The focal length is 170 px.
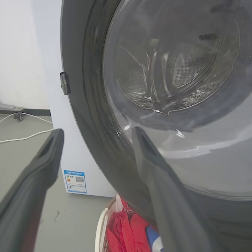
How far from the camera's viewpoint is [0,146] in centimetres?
83.8

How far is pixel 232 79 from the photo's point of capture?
407 millimetres

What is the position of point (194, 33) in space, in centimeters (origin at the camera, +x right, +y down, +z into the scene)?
(14.0, -19.1, 36.0)

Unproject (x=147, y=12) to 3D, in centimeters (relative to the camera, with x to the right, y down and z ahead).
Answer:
(4.0, -21.7, 32.5)

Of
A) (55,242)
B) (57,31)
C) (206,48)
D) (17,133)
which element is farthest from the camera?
(17,133)

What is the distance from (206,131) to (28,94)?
1.041 metres

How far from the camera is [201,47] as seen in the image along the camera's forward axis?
381 millimetres

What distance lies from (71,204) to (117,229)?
0.784 feet

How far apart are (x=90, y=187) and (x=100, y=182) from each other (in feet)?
0.165

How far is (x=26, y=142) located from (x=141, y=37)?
823 mm

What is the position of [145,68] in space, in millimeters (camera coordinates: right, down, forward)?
(43, -134, 403)

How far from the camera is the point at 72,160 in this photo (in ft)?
1.677

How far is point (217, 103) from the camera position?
43.4 cm

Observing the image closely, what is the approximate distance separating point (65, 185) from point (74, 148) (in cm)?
18.8

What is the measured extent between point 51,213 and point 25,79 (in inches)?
31.80

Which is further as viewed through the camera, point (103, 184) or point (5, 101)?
point (5, 101)

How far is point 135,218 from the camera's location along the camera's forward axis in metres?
0.429

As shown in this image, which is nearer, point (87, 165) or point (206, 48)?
point (206, 48)

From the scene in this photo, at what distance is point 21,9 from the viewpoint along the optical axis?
768mm

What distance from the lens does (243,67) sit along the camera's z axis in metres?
0.386

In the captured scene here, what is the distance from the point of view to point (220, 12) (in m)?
0.329

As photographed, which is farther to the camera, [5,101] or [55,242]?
[5,101]

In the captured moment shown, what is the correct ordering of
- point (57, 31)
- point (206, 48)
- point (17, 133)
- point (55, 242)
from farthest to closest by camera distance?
point (17, 133) > point (55, 242) > point (206, 48) > point (57, 31)
